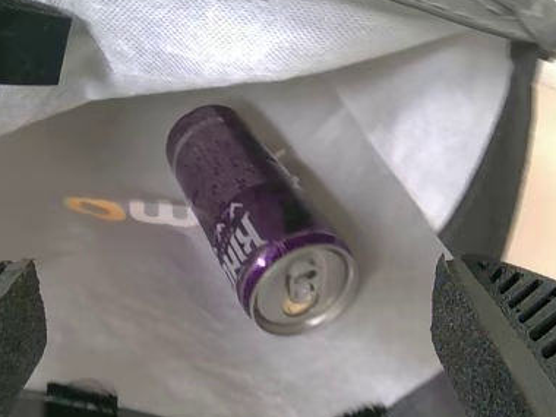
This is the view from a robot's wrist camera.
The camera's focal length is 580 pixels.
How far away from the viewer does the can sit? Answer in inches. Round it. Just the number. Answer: 10
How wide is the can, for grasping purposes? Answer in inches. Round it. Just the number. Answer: 2
